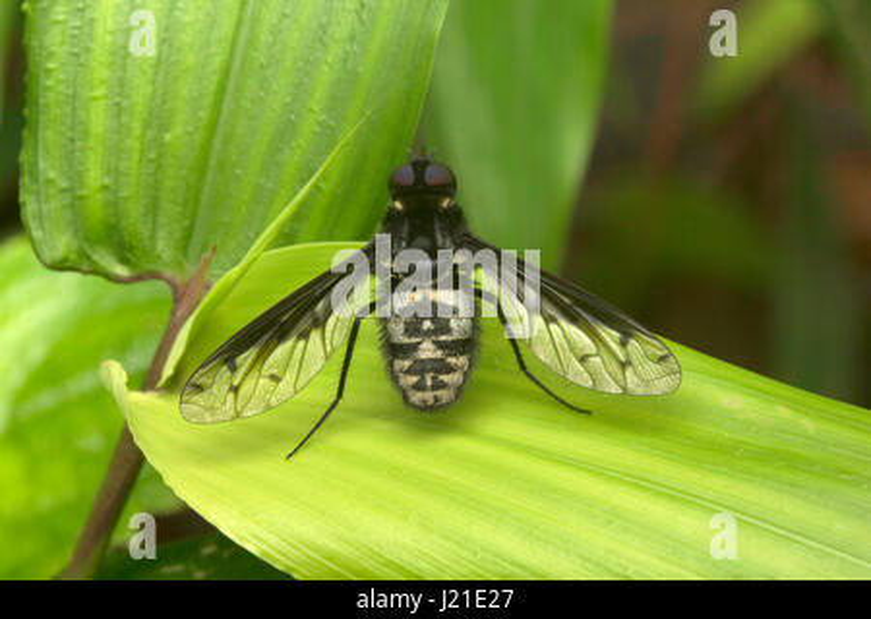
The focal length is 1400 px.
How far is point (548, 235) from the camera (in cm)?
9.9
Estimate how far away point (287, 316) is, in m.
0.071
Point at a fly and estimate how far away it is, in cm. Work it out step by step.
Position in the image: (428, 320)
Edges: (196, 370), (649, 331)
Apparent size = sqrt((649 - 196)**2 + (370 - 331)**2) = 455 px
Physical size ~ 2.4 cm
Distance from the camera = focal length * physical size / apparent size = 1400 * 2.4 / 455 = 7.4 cm
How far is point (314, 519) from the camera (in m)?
0.062
